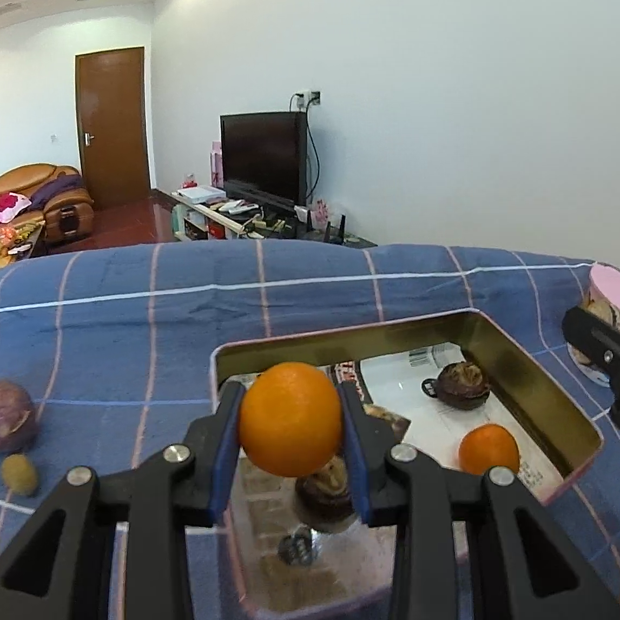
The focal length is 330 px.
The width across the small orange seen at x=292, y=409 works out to 3.2 cm.
